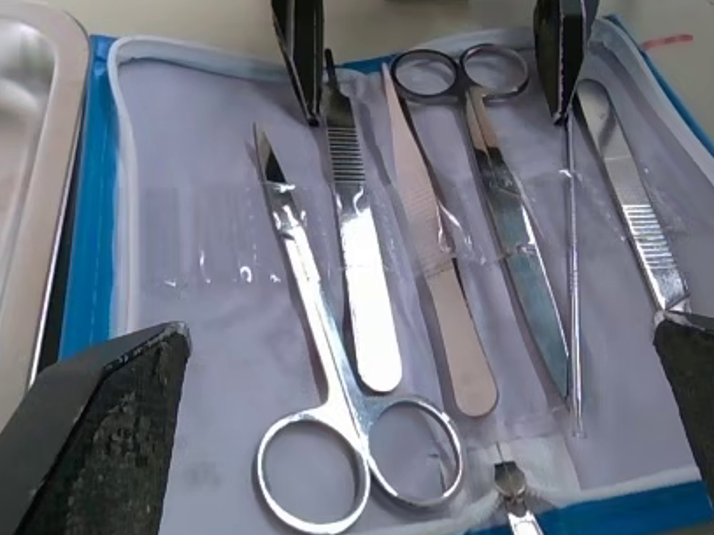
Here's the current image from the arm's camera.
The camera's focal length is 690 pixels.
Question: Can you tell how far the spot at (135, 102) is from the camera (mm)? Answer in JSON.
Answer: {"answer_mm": 216}

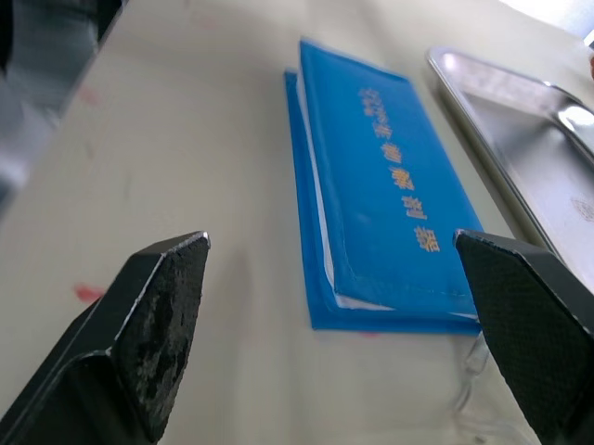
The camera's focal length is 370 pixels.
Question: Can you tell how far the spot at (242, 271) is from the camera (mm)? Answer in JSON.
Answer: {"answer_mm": 126}

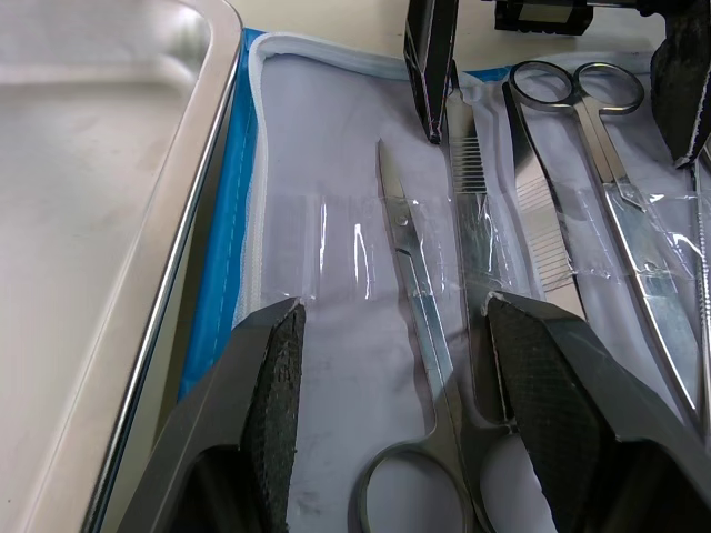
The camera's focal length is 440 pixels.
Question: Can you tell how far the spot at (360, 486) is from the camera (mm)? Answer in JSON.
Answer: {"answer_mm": 92}

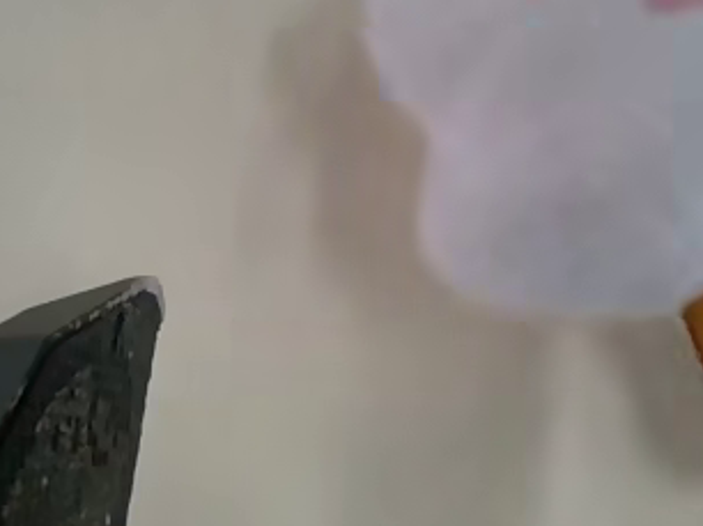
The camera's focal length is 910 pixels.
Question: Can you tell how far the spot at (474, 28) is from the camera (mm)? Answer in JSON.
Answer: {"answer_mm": 149}

